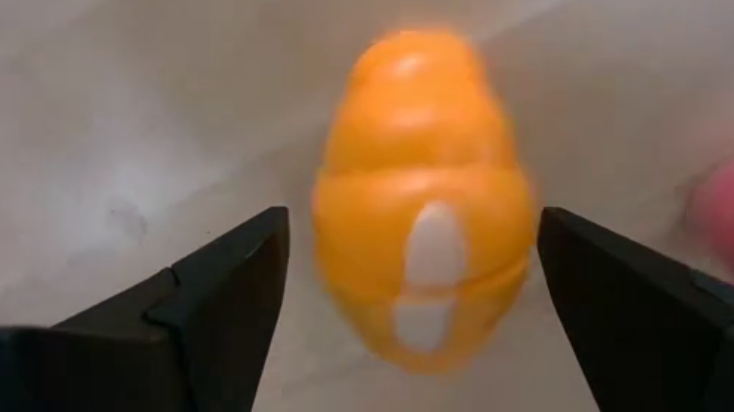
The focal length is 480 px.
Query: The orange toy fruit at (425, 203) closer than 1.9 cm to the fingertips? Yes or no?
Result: No
